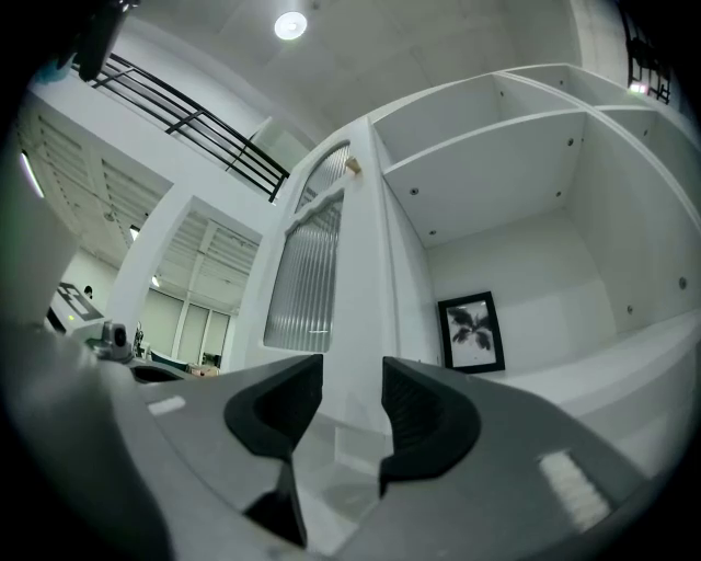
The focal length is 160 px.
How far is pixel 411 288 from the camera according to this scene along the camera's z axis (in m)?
0.20

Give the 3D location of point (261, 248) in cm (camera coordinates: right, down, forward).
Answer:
(-84.0, -26.3, 139.3)

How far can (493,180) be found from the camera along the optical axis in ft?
0.69

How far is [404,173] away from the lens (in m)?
0.23

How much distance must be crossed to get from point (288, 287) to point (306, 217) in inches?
5.71

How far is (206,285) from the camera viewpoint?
3020 mm

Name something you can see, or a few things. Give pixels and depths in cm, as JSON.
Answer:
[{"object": "small pale knob", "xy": [353, 164], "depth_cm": 22.7}]

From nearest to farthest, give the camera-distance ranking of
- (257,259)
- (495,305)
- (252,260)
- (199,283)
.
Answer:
1. (495,305)
2. (257,259)
3. (252,260)
4. (199,283)

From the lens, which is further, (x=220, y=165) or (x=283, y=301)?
(x=220, y=165)

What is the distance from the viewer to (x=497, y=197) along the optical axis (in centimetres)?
23.8

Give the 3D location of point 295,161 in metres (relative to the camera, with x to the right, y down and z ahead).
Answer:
(-1.358, -2.723, 3.325)

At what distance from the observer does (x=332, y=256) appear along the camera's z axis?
212 mm

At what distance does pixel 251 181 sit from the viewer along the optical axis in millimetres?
1688

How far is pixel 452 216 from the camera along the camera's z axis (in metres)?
0.30

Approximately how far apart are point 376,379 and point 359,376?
0.01m

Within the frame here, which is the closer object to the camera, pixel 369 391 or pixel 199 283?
pixel 369 391

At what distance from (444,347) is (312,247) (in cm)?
30.9

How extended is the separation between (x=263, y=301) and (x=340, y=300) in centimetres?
21.0
